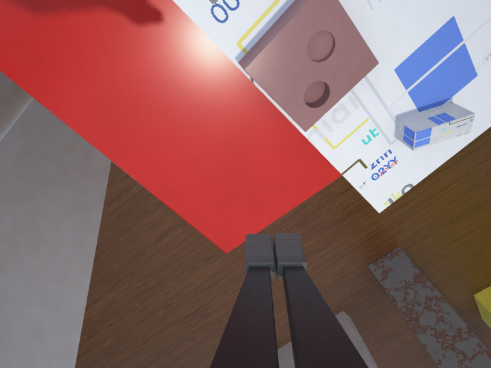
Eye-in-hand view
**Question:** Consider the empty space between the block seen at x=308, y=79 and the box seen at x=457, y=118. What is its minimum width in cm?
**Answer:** ~9.0 centimeters

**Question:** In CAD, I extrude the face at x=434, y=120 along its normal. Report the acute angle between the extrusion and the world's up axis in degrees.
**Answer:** ~90°

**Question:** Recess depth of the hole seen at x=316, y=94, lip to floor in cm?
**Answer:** ~1.0 centimeters

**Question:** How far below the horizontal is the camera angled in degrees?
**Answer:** ~52°

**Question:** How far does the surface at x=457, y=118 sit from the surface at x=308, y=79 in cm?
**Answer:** ~18.2 centimeters

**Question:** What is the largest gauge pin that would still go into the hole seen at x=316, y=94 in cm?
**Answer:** ~2.6 centimeters

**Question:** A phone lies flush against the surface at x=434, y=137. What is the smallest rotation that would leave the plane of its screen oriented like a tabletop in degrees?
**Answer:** ~0°

